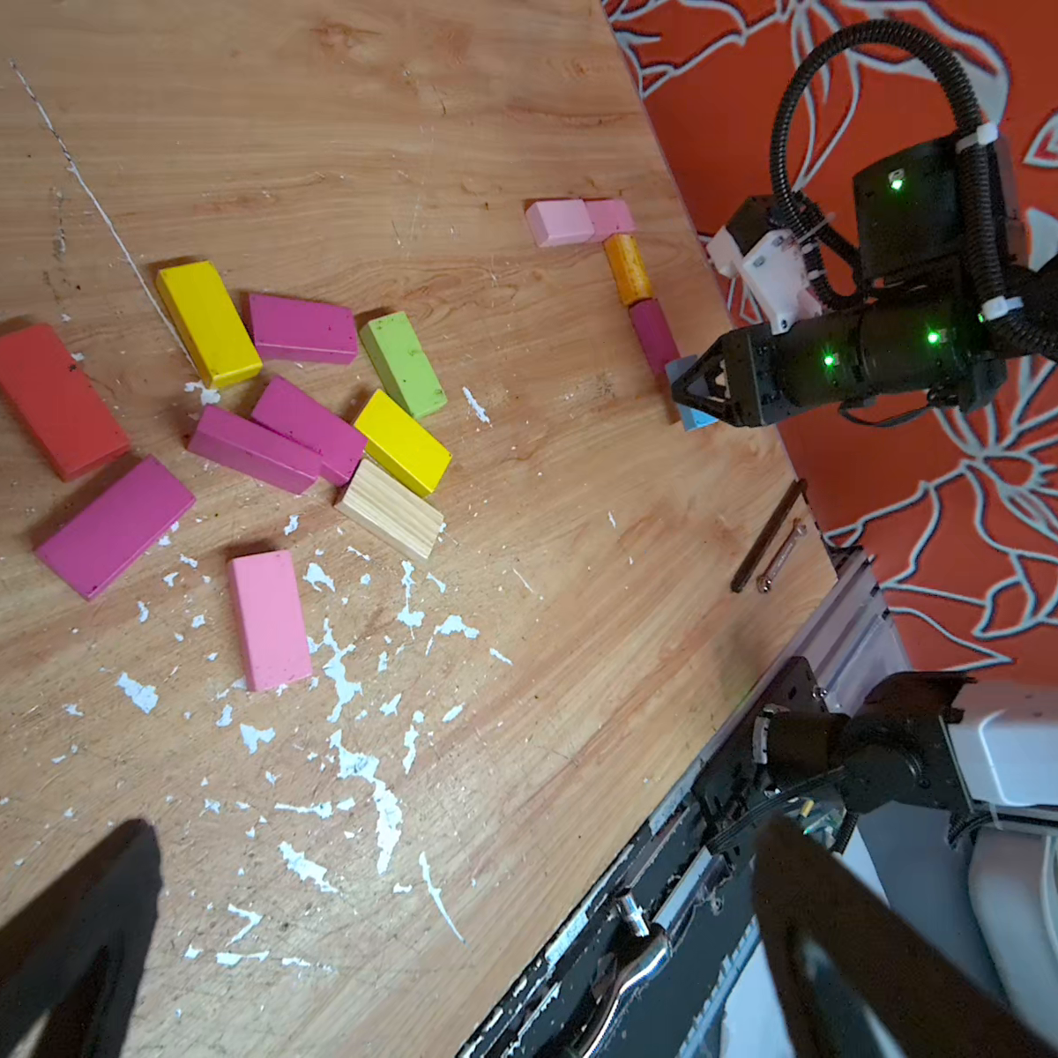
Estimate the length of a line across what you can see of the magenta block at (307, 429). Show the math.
True size ≈ 5.9 cm
Opposite edges: (261, 396), (357, 465)
Apparent size = √((357 - 261)² + (465 - 396)²) = 118 px
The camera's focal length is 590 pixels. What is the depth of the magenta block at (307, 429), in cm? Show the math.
Distance from the camera = focal length × true size / apparent size = 590 × 5.9 / 118 = 29.5 cm
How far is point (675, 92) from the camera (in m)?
0.68
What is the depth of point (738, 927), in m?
0.43
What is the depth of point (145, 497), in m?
0.26
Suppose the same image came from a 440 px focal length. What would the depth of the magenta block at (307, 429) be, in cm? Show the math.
Distance from the camera = focal length × true size / apparent size = 440 × 5.9 / 118 = 22.0 cm
